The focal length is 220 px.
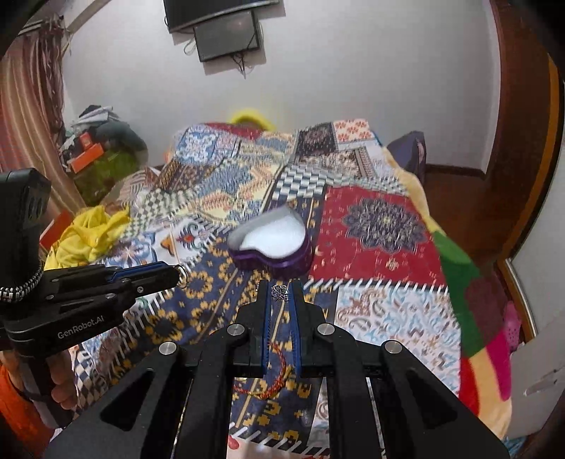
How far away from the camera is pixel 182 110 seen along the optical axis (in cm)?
129.2

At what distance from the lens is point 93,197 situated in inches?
50.68

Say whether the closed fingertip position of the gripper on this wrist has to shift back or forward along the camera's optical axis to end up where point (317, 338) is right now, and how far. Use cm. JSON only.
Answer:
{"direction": "back", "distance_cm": 5.5}

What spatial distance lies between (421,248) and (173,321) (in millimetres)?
291

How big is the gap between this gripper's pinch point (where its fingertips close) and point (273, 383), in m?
0.08

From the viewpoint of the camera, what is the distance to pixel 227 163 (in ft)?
2.02

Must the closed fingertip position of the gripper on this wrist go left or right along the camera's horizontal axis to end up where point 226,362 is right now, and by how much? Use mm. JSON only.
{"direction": "left", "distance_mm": 17}

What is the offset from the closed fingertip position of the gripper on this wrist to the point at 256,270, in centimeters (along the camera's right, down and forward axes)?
(-2.4, 0.6, 12.3)

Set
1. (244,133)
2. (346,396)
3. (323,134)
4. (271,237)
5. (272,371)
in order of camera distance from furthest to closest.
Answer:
1. (244,133)
2. (323,134)
3. (271,237)
4. (272,371)
5. (346,396)

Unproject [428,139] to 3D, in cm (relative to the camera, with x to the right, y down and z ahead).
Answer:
(115.7, -71.0, 124.6)

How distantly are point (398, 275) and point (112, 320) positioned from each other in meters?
0.24

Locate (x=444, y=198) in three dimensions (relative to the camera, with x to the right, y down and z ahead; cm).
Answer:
(119.9, -24.5, 119.3)

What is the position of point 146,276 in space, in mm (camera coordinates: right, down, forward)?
(-99, 33, 144)

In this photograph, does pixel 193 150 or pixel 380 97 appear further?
pixel 380 97

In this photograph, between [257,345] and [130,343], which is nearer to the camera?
[257,345]

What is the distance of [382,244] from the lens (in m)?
0.23

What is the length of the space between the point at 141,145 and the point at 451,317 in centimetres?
199.7

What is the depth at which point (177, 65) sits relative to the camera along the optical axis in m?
1.05

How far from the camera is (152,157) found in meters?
1.55

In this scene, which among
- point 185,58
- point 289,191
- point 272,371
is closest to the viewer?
point 272,371

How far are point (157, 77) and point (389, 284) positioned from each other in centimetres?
176.7

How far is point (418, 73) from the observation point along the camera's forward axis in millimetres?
919

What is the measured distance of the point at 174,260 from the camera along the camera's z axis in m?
0.28

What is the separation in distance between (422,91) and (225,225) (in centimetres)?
159.9

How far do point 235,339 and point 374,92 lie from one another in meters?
1.55

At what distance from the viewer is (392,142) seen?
126.0cm
